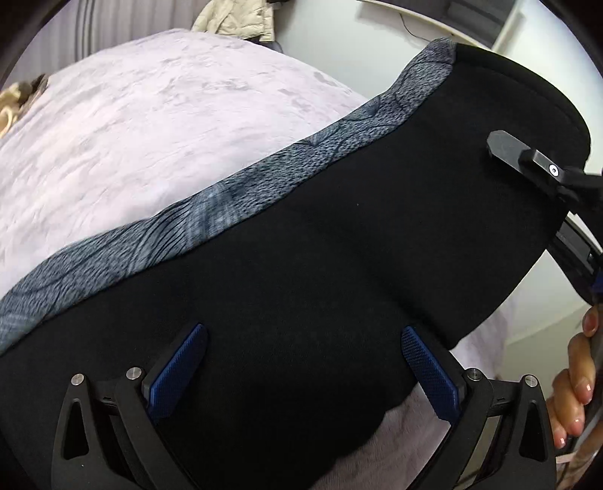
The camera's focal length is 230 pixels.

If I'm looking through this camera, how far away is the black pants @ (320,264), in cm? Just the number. 13.3
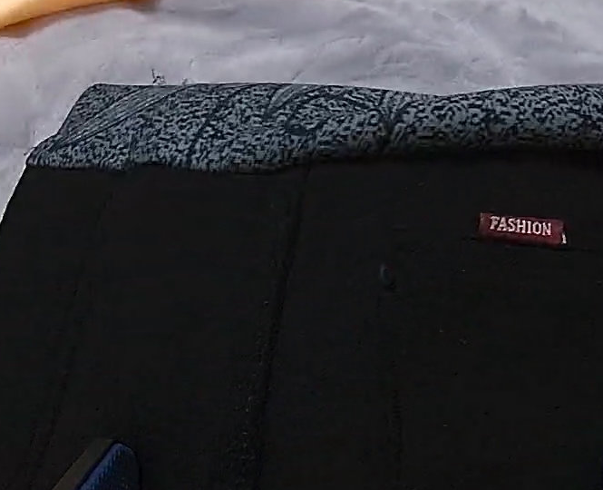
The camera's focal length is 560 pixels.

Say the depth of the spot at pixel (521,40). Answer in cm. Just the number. 20.3
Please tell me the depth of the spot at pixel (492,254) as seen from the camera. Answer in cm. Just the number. 12.5
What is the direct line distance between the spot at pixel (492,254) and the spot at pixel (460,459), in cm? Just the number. 4.8
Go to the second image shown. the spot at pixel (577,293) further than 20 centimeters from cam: nope
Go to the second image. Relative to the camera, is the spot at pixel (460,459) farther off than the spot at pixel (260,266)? nope
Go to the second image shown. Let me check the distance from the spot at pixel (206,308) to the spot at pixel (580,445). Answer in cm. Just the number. 9.0
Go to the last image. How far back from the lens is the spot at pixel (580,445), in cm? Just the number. 10.1
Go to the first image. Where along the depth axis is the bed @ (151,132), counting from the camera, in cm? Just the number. 17.1
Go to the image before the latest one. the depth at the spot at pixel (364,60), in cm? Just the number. 83.0
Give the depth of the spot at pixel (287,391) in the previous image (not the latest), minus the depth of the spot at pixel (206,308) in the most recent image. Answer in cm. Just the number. -2.7
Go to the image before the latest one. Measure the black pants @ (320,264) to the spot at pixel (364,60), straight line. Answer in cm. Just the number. 125.0
